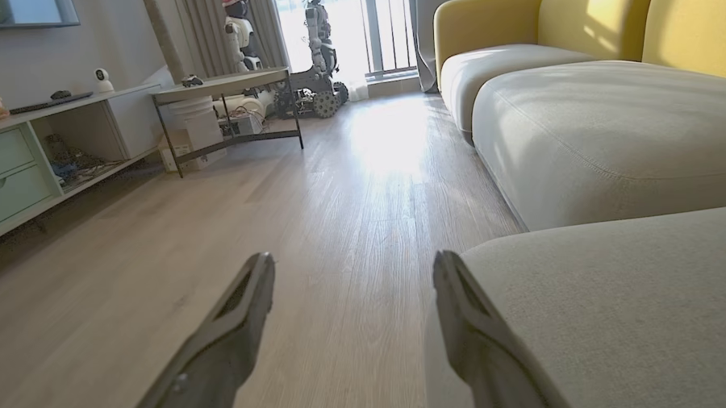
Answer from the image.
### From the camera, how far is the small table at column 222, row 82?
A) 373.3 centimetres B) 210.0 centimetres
B) 210.0 centimetres

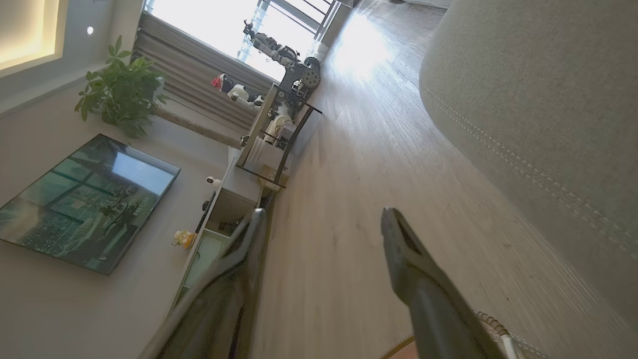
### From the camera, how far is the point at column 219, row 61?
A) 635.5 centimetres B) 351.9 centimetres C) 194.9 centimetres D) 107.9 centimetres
B) 351.9 centimetres

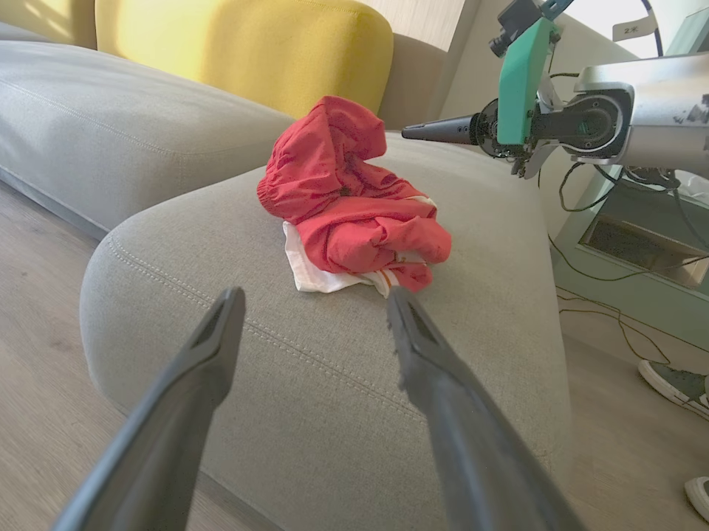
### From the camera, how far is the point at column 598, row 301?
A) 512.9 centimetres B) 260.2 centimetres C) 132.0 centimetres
C) 132.0 centimetres

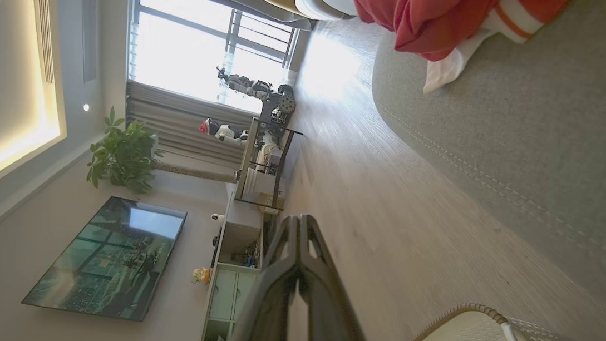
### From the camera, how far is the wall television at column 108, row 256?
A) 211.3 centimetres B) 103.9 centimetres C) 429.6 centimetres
A) 211.3 centimetres

